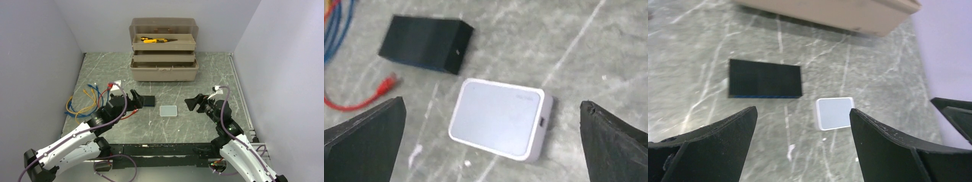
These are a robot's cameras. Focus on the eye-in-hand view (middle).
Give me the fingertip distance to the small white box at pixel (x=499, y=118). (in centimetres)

approximately 18.3 cm

